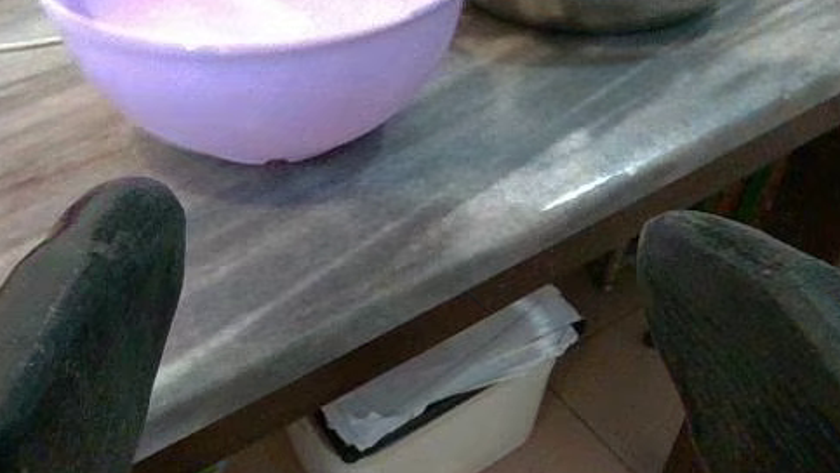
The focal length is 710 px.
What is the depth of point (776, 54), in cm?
29.1
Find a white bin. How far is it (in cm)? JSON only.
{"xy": [484, 426], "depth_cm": 81.0}
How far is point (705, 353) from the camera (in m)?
0.08
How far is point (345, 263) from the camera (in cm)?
21.1
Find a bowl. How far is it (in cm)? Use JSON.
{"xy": [301, 9], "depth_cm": 30.3}
